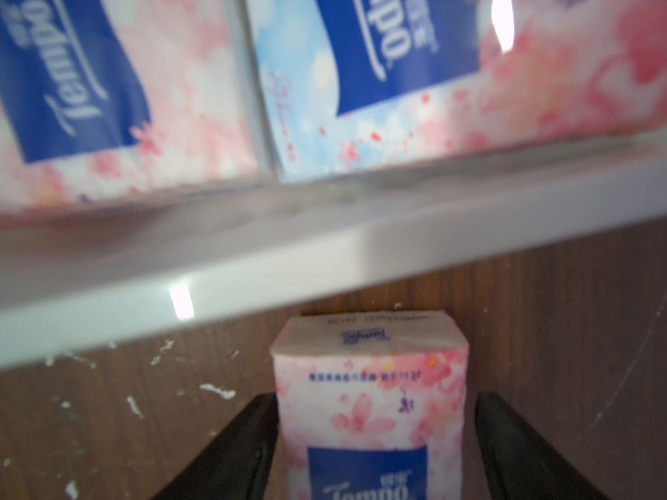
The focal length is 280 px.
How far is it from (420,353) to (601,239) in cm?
7.8

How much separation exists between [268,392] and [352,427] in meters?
0.04

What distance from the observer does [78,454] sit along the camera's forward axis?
109 millimetres

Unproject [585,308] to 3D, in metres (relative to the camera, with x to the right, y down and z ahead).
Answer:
(0.091, 0.020, 0.092)

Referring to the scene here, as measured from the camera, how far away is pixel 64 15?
56 mm

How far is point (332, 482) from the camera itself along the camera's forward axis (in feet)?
0.25

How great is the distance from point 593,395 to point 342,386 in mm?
101

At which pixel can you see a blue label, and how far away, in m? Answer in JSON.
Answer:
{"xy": [368, 471], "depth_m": 0.074}

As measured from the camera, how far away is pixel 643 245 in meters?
0.09

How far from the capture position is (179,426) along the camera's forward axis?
0.10 meters

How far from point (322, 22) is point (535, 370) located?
119mm

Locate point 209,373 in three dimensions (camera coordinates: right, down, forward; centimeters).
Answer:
(-4.3, 4.0, 10.2)

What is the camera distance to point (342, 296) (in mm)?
96

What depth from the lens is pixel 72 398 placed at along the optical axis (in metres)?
0.11

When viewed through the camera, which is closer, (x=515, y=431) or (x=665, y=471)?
(x=515, y=431)

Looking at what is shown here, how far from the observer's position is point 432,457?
0.239 feet
